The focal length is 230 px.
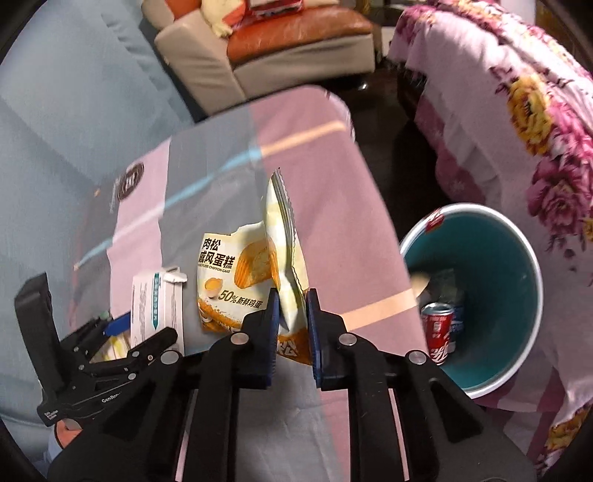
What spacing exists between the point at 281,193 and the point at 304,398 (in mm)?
163

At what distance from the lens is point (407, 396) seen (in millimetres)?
54

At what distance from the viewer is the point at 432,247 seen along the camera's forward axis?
0.293 meters

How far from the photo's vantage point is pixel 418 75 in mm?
397

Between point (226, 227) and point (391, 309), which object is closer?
point (391, 309)

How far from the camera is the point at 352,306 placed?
0.177 meters

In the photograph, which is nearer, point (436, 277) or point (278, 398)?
point (278, 398)

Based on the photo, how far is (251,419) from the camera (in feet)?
0.521

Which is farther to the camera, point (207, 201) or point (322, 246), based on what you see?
point (207, 201)

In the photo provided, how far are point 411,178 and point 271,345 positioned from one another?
2.853ft

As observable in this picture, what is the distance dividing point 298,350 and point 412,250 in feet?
0.678

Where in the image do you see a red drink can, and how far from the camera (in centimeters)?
[439, 328], 27.2 centimeters

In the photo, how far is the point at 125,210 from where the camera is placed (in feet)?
1.037

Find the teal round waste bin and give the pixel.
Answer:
(534,260)

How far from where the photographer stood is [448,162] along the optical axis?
42.8cm

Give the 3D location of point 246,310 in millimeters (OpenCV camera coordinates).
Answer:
(-30, 46, 141)

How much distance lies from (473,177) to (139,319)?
62.9 cm

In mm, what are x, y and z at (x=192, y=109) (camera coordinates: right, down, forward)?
(-506, -653, 932)

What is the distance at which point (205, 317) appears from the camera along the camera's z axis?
0.527ft
